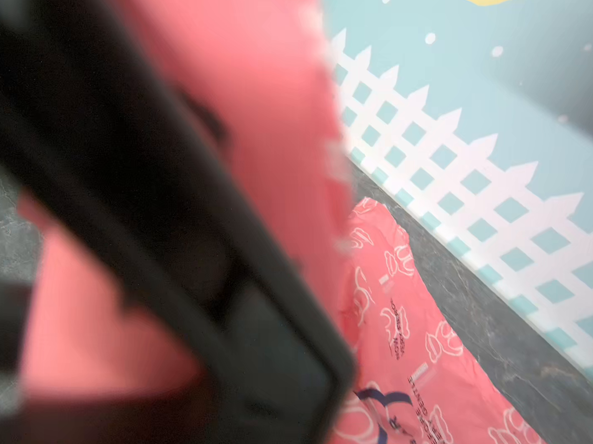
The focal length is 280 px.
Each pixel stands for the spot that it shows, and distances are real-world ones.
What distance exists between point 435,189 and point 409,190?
45 millimetres

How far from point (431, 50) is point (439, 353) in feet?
1.339

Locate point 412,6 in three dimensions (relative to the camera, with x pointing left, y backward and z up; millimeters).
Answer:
(-172, -461, 308)

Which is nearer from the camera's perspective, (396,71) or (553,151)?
(553,151)

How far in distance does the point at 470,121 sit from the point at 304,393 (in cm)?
51.8

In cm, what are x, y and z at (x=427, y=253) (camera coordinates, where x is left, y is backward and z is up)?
(-20.6, -49.5, -4.8)

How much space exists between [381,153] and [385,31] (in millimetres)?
194

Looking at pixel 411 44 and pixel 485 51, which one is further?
pixel 411 44

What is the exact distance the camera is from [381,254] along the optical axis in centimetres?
41.5

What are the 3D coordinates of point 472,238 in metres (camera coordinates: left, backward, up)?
(-0.294, -0.536, -0.025)

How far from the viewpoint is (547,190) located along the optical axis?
0.453 metres

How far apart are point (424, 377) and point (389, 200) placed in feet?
0.936

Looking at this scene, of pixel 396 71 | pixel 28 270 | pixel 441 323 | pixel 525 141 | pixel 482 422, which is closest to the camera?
pixel 28 270

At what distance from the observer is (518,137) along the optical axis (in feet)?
1.472

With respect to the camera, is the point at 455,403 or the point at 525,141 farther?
the point at 525,141

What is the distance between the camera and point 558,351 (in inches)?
19.07

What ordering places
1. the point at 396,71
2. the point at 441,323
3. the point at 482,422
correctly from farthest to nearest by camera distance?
the point at 396,71 > the point at 441,323 > the point at 482,422

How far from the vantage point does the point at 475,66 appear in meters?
0.445

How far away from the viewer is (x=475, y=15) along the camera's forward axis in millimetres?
424

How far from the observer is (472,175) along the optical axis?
0.501 meters

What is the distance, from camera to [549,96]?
1.362 ft

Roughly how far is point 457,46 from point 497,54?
51 millimetres

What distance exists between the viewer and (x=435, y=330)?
1.280 ft
